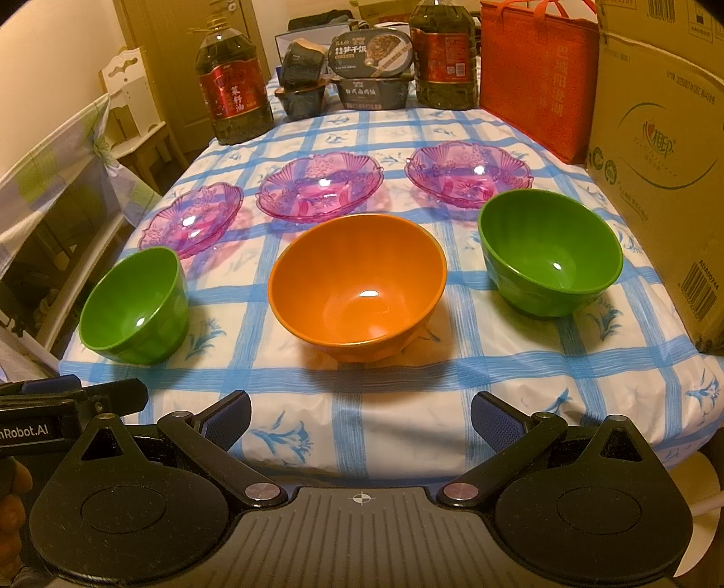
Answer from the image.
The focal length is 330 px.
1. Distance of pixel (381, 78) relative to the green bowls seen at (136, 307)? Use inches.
Straight line: 27.5 inches.
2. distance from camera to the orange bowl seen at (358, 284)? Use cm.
The depth is 35.1 centimeters.
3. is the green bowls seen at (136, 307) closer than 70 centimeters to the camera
Yes
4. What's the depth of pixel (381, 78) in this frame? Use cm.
Around 65.3 centimeters.
